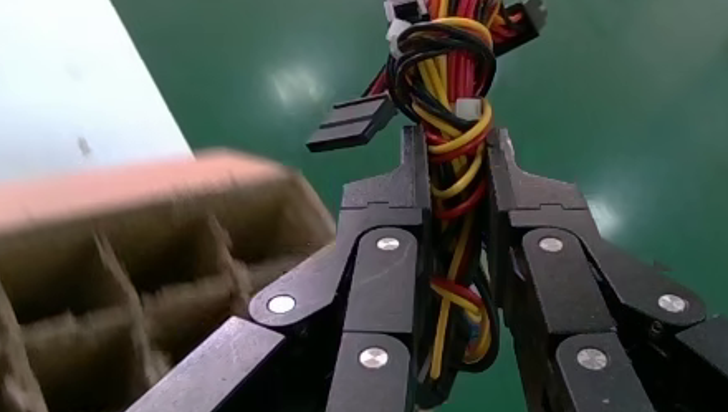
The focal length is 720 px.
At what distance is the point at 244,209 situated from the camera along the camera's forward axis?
69.6 centimetres

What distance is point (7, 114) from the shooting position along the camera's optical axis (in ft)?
2.655

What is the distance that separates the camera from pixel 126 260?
2.126ft

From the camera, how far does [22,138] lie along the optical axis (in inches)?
31.54

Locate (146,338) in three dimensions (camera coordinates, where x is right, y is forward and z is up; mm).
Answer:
(-167, 576, -101)

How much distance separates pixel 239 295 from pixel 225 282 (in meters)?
0.016

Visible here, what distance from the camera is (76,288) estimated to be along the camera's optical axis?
0.633m

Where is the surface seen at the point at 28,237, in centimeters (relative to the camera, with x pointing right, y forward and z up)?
(-25.8, 57.6, -2.3)

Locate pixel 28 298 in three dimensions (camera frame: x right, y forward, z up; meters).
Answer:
(-0.274, 0.615, -0.075)

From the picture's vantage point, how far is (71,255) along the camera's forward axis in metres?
0.608

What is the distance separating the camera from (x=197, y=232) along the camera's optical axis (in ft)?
2.210

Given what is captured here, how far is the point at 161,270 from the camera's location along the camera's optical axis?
68.4 cm

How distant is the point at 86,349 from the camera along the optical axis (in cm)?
56.8
